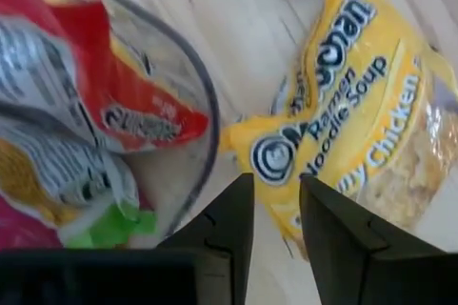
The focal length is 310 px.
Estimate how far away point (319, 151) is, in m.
0.129
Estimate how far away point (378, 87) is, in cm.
13.9
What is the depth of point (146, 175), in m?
0.186
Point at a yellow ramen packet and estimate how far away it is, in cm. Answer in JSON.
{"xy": [375, 137], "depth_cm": 13.9}
